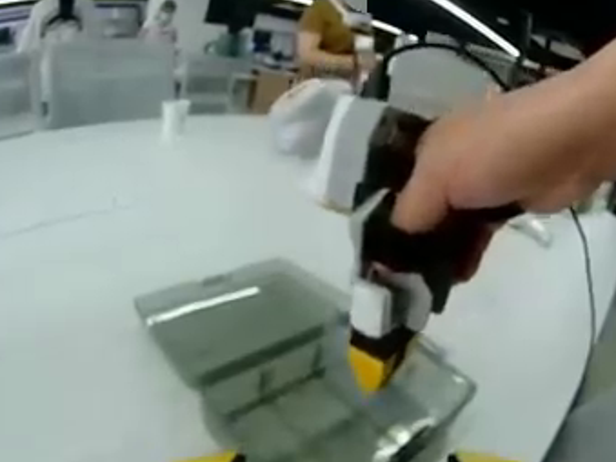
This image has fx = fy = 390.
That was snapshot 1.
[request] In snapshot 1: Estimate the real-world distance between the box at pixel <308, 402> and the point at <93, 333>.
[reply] 19.4 centimeters
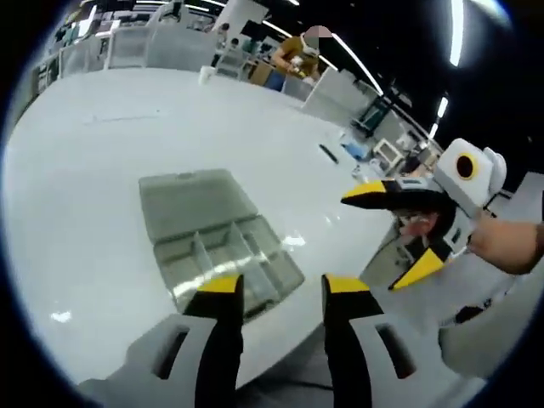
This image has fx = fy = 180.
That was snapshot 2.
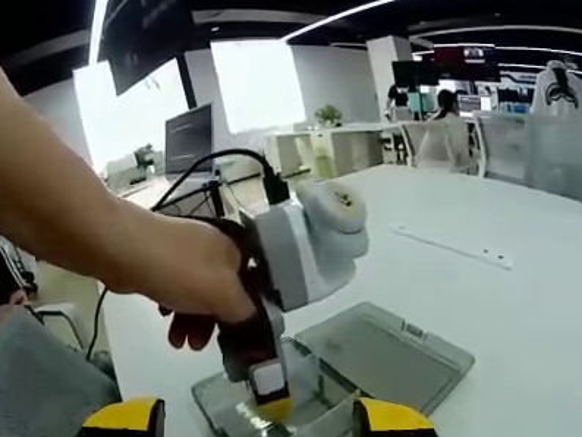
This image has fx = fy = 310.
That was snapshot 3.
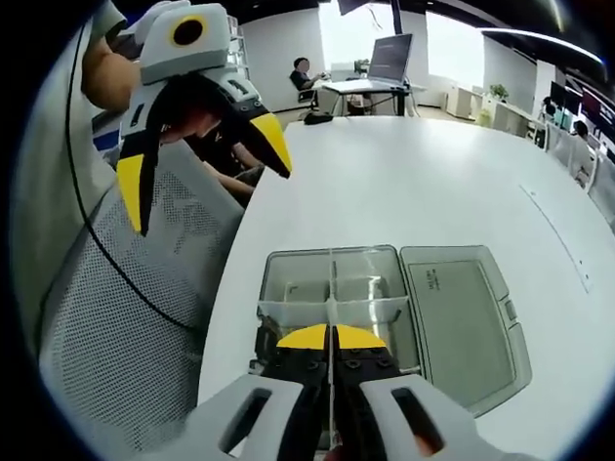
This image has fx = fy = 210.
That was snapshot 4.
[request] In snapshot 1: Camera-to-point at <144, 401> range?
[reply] 24.2 centimeters
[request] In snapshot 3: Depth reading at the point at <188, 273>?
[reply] 16.6 centimeters
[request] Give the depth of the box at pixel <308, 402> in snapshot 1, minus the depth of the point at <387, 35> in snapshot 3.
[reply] -489.7 centimeters
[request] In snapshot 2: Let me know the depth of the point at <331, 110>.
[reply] 123.6 centimeters
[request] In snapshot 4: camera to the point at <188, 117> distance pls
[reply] 13.9 centimeters
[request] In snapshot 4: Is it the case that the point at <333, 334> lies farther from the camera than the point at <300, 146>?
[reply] No
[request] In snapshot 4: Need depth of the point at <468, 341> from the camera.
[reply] 11.6 centimeters
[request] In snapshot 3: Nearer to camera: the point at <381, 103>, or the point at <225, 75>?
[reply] The point at <225, 75>
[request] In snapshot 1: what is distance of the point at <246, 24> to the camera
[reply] 374.1 centimeters
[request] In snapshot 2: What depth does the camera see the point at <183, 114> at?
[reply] 42.5 centimeters
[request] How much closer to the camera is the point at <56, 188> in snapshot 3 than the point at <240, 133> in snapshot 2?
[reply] 36.5 centimeters
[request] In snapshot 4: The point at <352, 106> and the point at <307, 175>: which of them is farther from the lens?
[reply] The point at <352, 106>
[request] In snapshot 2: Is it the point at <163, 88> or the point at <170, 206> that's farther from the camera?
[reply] The point at <163, 88>
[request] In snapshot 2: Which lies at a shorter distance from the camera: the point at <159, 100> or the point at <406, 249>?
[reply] The point at <159, 100>
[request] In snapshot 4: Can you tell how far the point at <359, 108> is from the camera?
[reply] 265.6 centimeters
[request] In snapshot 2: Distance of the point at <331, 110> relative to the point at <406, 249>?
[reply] 243.4 centimeters
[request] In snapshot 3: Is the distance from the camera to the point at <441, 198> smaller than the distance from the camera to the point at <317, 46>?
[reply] Yes
